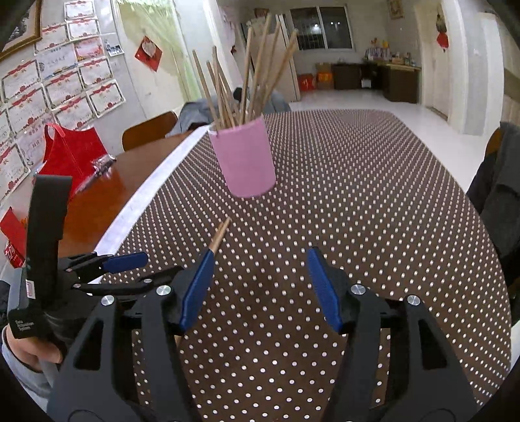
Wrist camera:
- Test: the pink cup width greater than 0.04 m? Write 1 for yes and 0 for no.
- 1
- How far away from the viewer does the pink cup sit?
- about 0.244 m
